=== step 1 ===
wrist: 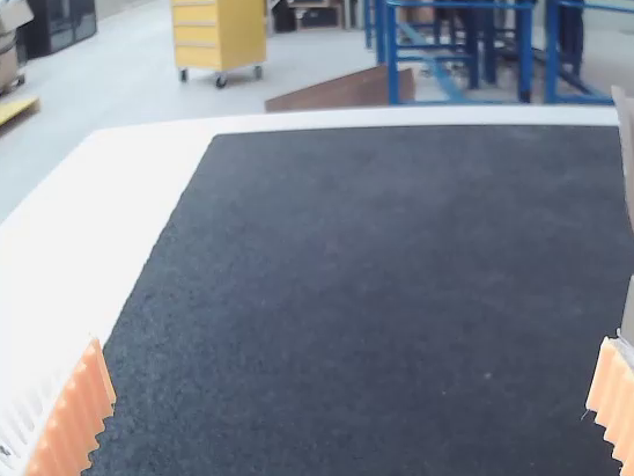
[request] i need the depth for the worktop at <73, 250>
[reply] about 63.5 cm
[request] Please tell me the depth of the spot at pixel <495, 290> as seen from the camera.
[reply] about 51.5 cm
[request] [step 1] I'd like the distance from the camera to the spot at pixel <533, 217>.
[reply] about 63.7 cm
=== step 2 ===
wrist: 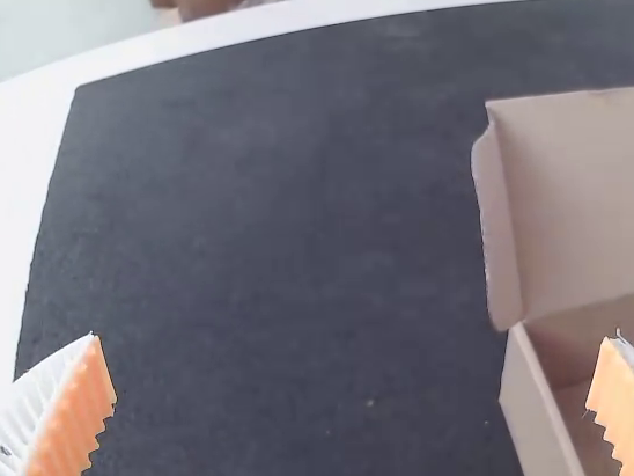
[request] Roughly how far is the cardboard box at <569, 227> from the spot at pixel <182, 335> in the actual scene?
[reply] about 29.8 cm
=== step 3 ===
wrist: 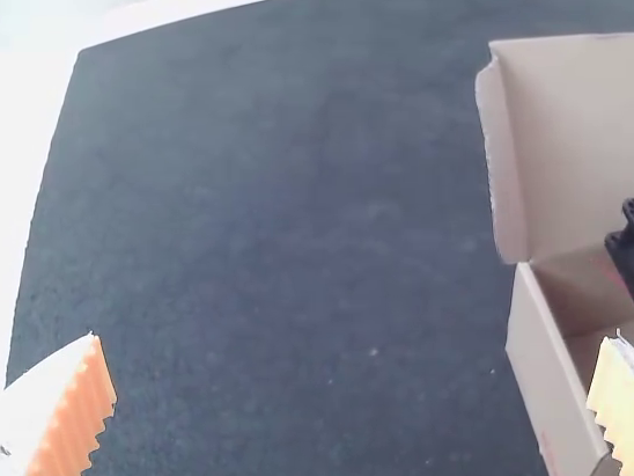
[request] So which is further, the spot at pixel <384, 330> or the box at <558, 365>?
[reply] the spot at pixel <384, 330>
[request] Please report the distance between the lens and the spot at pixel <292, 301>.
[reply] about 45.5 cm
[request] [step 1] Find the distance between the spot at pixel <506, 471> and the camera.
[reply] about 33.4 cm
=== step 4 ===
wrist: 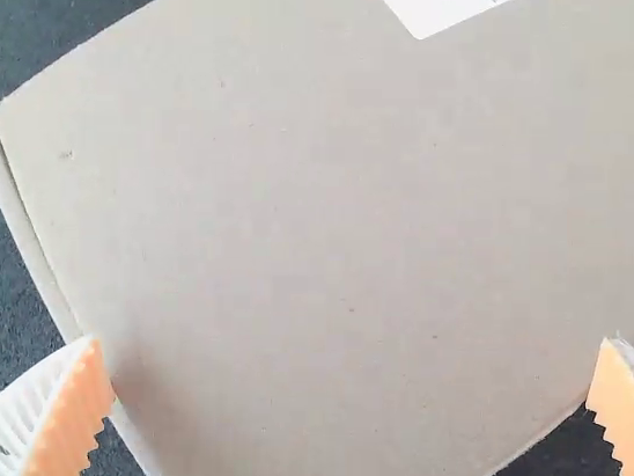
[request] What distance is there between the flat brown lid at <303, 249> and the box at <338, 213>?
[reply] about 1.0 cm
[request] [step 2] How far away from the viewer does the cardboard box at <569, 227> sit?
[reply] about 34.2 cm
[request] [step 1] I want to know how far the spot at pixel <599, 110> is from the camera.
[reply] about 103.3 cm
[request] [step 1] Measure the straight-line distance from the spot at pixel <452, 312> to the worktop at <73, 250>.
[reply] about 39.7 cm
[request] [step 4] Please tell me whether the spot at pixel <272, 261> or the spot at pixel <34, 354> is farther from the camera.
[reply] the spot at pixel <34, 354>
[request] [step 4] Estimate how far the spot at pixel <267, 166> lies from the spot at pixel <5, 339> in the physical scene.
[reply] about 13.7 cm
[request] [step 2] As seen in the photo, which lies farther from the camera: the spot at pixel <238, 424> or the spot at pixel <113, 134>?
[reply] the spot at pixel <113, 134>
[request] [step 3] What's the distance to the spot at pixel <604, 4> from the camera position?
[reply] about 74.2 cm
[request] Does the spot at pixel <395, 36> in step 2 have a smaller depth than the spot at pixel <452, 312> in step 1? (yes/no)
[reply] no
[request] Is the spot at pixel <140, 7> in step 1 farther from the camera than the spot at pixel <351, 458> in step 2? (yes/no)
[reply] yes
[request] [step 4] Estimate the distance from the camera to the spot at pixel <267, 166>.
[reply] about 13.6 cm
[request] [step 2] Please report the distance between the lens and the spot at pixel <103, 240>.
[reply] about 58.1 cm
